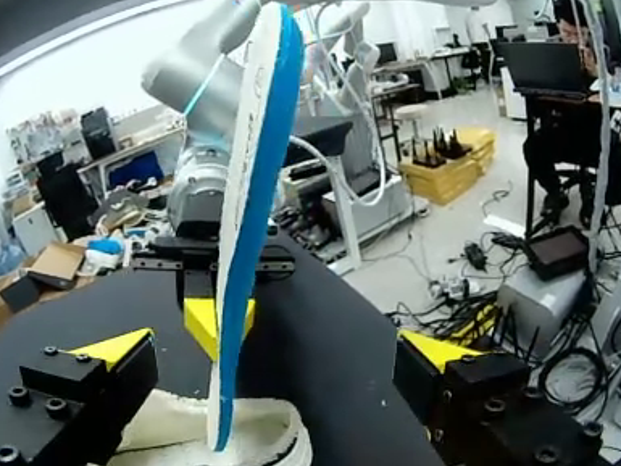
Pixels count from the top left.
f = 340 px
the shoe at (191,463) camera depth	24 cm.
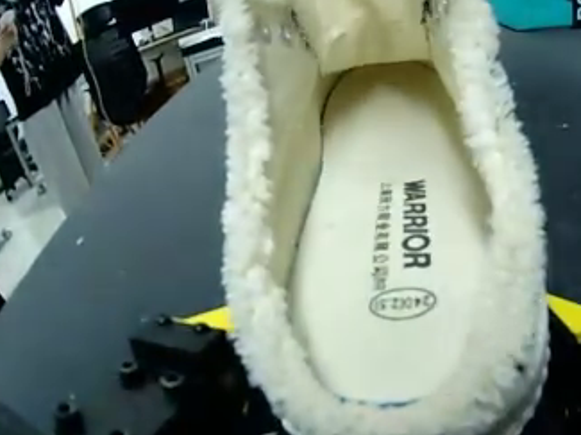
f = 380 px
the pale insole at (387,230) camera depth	11 cm.
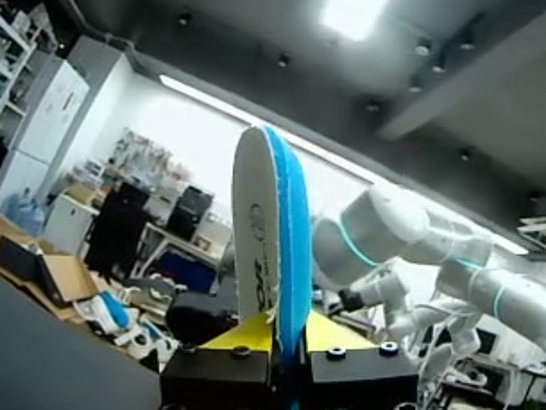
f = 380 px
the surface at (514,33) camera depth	196 cm.
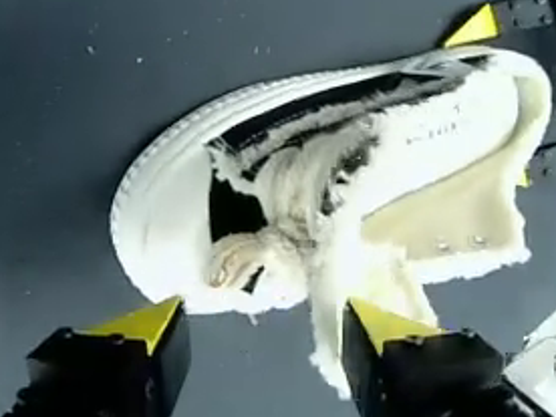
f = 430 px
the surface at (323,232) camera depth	16 cm.
